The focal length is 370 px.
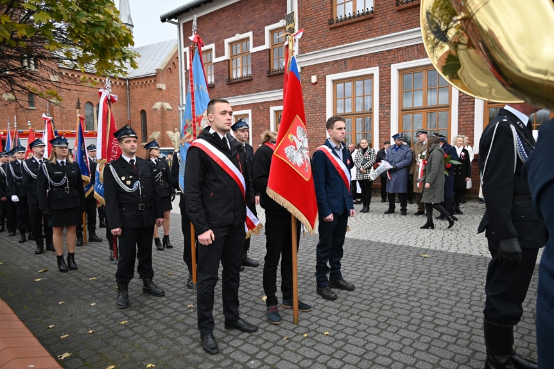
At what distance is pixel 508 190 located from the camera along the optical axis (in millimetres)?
2686

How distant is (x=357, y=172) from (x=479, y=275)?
6.84m

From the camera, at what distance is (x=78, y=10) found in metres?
4.38

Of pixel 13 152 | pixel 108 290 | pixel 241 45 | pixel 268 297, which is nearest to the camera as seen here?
pixel 268 297

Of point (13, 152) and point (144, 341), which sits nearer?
point (144, 341)

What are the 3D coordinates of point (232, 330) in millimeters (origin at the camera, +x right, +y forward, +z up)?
(-457, 3748, -1490)

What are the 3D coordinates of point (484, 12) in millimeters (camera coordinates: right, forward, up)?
(567, 1005, 470)

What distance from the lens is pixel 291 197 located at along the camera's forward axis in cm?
390

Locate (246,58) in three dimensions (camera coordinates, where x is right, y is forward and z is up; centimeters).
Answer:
(-150, 1791, 612)

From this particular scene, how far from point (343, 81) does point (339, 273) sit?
34.6 feet

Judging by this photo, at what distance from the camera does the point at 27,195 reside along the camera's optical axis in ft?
29.3

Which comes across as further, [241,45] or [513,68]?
[241,45]

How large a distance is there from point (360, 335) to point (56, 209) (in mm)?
5282

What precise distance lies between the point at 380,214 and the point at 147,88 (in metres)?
33.0

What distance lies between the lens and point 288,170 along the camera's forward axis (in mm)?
3969

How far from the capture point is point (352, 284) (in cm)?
478

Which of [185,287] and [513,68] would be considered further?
[185,287]

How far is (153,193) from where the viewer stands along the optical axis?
4.83 meters

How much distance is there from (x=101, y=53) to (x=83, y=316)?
350 cm

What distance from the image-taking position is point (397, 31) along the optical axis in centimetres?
1209

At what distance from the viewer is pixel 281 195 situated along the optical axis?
3.85m

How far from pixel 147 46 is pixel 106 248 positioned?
4271 cm

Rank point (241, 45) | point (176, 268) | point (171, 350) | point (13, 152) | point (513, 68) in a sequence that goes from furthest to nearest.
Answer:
1. point (241, 45)
2. point (13, 152)
3. point (176, 268)
4. point (171, 350)
5. point (513, 68)
